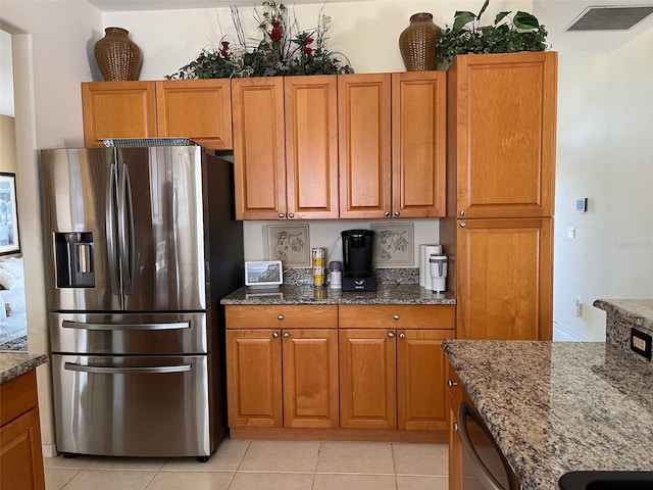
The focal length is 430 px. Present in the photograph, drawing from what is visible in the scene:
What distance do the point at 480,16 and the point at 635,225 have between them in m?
2.26

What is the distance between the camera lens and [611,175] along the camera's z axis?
3.88 metres

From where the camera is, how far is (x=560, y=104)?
15.5 feet

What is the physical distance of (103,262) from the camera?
2381mm

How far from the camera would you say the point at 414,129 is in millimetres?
2660

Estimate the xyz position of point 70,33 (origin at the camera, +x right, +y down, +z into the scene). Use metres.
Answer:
(-1.62, -1.34, 2.74)

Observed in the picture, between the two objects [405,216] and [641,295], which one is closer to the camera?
[405,216]

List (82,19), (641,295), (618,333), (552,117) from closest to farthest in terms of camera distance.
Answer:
(618,333) < (552,117) < (82,19) < (641,295)

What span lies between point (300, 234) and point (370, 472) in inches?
62.3

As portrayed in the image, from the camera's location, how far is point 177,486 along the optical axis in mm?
2258

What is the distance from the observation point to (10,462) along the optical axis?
1.36 m

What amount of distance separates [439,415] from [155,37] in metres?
3.14

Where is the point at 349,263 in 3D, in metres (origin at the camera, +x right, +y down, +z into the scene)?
(0.15, 0.13, 2.87)

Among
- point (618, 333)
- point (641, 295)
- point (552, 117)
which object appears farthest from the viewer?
point (641, 295)

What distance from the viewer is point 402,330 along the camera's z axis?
2.54 meters

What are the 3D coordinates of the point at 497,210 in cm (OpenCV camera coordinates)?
(97, -19, 245)

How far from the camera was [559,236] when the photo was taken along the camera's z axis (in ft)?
16.1

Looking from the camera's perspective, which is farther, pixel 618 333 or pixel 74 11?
pixel 74 11

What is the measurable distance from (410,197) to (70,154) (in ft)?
6.44

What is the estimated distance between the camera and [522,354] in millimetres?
1389

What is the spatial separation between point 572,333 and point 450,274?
9.10 ft

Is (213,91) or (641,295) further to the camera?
(641,295)

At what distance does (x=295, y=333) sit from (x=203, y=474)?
2.95 ft
